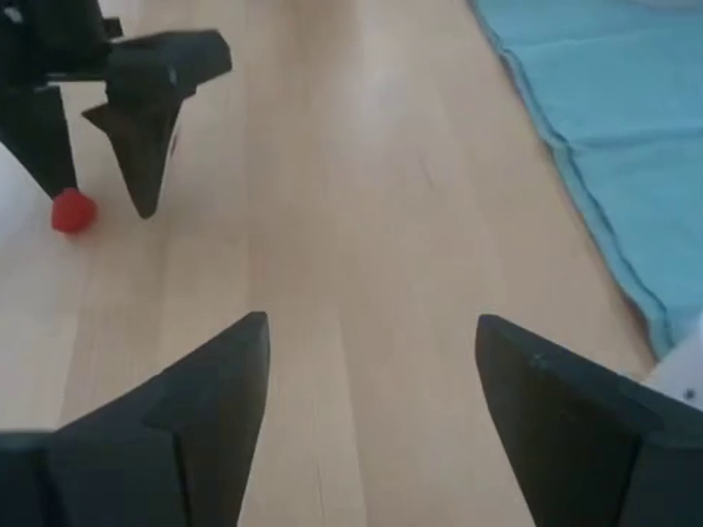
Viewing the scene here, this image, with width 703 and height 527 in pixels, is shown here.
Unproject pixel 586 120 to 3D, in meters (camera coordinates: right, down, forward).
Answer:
(0.156, -0.095, 0.322)

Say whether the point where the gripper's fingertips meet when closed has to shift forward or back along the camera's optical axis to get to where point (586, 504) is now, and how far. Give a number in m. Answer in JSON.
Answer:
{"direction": "back", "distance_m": 0.040}

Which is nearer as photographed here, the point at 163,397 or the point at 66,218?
the point at 163,397

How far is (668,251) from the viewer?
267 millimetres

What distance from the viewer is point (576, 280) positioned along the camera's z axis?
0.859 ft

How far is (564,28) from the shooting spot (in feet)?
1.237

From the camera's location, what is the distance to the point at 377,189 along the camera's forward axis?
0.300m

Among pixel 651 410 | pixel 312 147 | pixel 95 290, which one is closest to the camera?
pixel 651 410

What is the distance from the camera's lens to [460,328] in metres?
0.248

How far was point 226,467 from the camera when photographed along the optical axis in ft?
0.248

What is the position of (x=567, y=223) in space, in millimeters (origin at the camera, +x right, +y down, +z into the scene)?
(126, -24, 282)

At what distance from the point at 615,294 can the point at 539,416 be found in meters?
0.206

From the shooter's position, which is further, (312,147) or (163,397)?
(312,147)

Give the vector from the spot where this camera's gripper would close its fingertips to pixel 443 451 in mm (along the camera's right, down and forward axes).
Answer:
(35, 67, 107)

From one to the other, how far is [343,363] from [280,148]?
15.9 centimetres

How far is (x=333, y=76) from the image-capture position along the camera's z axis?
0.362 m

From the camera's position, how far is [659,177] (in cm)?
29.5

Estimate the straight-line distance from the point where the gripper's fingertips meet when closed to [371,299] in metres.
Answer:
0.150

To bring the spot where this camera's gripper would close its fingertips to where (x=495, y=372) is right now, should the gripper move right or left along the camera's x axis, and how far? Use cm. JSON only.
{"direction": "right", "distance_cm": 2.4}

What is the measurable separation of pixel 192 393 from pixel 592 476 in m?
0.058

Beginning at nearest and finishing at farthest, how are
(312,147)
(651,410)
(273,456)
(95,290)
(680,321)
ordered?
(651,410), (273,456), (680,321), (95,290), (312,147)

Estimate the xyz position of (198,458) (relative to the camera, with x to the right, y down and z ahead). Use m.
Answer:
(-0.021, 0.027, 0.066)

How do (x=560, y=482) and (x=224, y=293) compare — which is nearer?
(x=560, y=482)

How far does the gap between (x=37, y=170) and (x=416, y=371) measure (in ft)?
0.787

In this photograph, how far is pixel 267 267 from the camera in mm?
273

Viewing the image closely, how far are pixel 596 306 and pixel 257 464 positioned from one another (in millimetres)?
188
